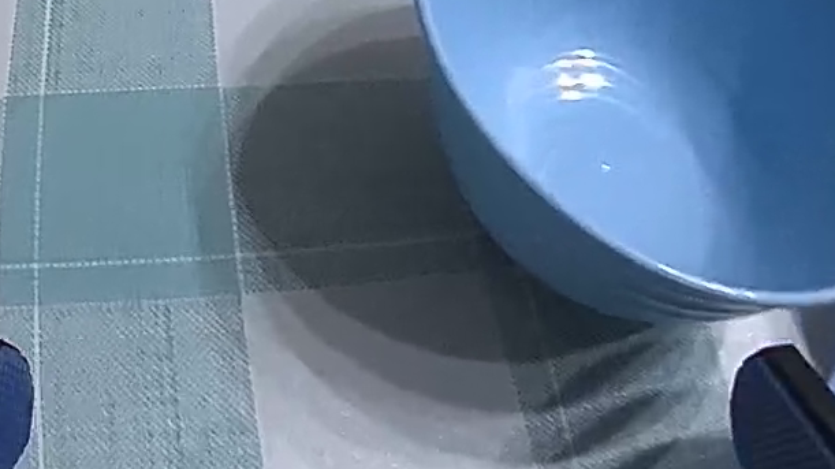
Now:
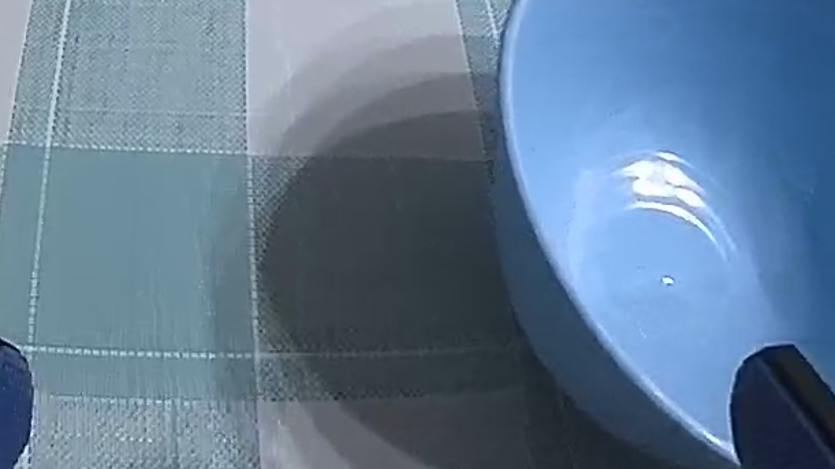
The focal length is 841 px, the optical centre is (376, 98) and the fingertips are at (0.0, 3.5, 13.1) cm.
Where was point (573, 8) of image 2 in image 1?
out of view
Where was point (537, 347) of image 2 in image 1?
[493, 232]
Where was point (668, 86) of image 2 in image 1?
out of view
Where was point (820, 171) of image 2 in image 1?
[740, 54]
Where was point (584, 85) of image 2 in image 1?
out of view
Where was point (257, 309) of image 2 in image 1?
[235, 217]
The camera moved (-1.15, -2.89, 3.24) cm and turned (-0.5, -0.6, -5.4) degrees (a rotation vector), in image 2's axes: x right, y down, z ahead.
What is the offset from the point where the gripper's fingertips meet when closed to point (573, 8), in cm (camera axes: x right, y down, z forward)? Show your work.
Match in image 1: out of view, so can't triangulate
Estimated depth ≈ 22.3 cm
Right of the camera = (x - centre x) × depth / focal length = (573 - 376) × 22.3 / 841 = 5.2 cm
Down from the camera = (y - centre y) × depth / focal length = (8 - 98) × 22.3 / 841 = -2.4 cm
Offset = (right, down, depth) - fingertips = (5.2, -2.4, 22.3) - (0.0, 3.5, 13.1) = (5.2, -5.9, 9.2) cm
If I closed now, would that point be between the fingertips? no
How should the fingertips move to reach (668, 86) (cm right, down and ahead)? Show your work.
Match in image 1: out of view, so can't triangulate
Estimated depth ≈ 25.4 cm
Right of the camera ≈ 9.2 cm
Down from the camera ≈ -0.4 cm
Offset = (right, down, depth) - fingertips = (9.2, -0.4, 25.4) - (0.0, 3.5, 13.1) = (9.2, -3.9, 12.3) cm
If I closed now, would that point be between the fingertips? no
